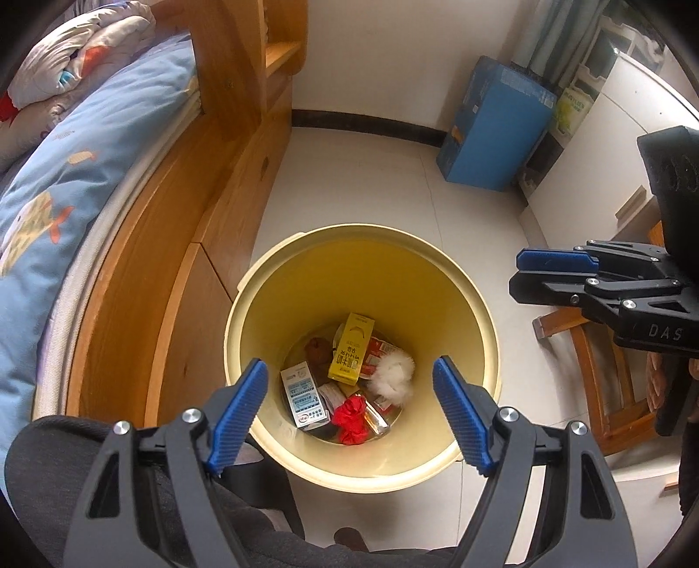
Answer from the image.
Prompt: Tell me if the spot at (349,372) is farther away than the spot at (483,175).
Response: no

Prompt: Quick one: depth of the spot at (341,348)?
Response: 438 mm from the camera.

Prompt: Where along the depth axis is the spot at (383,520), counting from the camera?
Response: Roughly 362 mm.

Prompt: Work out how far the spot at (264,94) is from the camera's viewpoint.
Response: That's 296 mm.

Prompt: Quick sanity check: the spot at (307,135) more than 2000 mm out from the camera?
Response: no

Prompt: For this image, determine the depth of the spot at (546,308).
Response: It's about 634 mm away.

